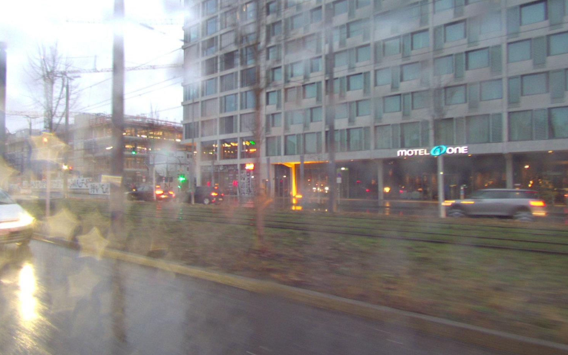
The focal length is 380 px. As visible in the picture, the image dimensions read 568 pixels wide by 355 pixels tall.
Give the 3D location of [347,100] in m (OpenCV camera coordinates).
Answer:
(6.79, -7.95, 41.35)

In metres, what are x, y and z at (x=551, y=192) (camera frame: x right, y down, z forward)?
(21.67, 1.18, 32.77)

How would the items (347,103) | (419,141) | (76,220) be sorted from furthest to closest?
(347,103) > (419,141) > (76,220)

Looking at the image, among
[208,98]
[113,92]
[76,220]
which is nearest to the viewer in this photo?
[113,92]

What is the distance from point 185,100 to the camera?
203ft

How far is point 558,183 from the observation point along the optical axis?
3252 cm

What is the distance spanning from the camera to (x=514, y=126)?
3273 centimetres

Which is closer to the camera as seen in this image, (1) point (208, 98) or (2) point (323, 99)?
(2) point (323, 99)

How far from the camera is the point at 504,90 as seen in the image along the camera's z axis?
1293 inches

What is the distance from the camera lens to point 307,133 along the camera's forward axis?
4454cm

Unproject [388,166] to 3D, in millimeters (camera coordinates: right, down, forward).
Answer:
(10844, -1082, 40786)

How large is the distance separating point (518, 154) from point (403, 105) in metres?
10.4

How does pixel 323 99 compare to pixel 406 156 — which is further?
pixel 323 99

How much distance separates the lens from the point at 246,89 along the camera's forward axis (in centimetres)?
668

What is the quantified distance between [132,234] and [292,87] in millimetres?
5877

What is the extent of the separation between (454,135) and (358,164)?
1058 cm

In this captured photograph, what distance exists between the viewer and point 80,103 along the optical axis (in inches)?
545

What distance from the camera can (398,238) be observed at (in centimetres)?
911

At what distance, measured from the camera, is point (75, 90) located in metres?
13.9

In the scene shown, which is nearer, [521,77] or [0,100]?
[0,100]

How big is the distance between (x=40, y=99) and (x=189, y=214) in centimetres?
743

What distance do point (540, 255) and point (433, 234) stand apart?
2.70 metres

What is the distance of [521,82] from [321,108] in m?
18.5
